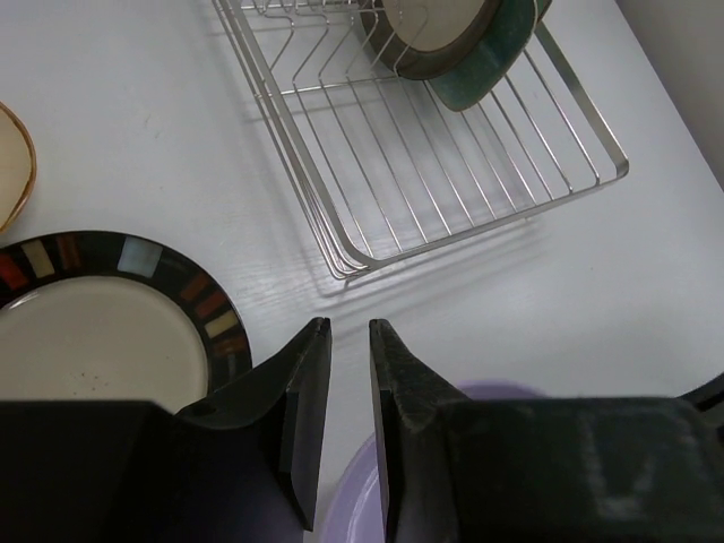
### In this picture, how far from the camera is the spot at pixel (321, 316)? (Unit: cm) A rough figure will do. Leave out the unit.
39

### In this picture, how far from the camera is the spot at pixel (282, 377)? (Unit: cm) A rough figure will do. Leave out the unit.
9

### In this picture, how far from the camera is the spot at pixel (69, 37)? (Unit: cm) A rough figure will do. Leave out the unit.
40

